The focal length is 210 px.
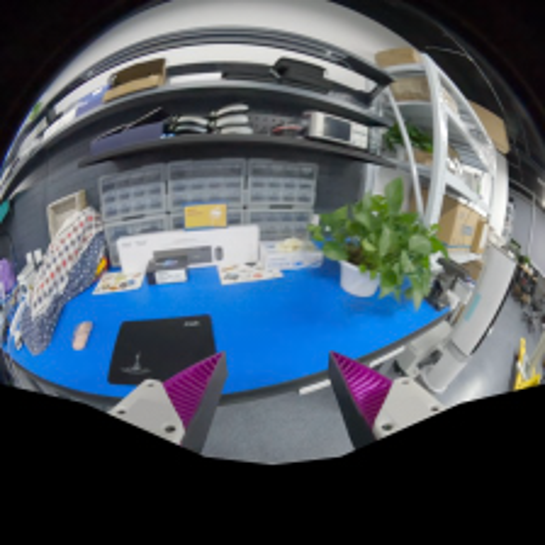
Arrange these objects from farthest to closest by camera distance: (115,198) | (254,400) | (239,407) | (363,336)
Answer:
(239,407) > (115,198) > (363,336) > (254,400)

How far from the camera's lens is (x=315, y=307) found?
1.944ft

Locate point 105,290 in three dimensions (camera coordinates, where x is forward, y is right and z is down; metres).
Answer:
(0.577, -0.593, 0.067)

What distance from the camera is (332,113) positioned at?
2.388 ft

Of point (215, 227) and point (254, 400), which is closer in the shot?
point (254, 400)

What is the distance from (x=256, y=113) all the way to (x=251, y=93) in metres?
0.149

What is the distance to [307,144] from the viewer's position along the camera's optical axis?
1.904ft

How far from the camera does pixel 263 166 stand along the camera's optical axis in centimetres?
71.5

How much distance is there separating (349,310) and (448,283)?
15.54 inches

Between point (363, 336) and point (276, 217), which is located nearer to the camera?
point (363, 336)

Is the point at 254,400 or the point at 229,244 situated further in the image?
the point at 229,244

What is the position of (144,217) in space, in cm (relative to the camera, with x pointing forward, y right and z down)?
(67.3, -47.9, -20.2)

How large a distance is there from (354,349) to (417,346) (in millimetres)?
1043

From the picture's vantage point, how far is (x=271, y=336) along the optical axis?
487 mm

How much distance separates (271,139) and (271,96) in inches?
10.74

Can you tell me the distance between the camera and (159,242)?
2.206 ft

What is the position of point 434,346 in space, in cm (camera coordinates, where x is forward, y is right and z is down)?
(109.2, 113.1, 52.6)

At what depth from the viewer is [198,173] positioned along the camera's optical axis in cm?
66.1

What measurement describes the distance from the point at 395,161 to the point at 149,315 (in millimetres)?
1146

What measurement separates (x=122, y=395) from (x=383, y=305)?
2.423 feet

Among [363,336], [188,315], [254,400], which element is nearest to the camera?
[254,400]

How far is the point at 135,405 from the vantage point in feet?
0.219

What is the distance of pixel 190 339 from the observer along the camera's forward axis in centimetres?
45.6
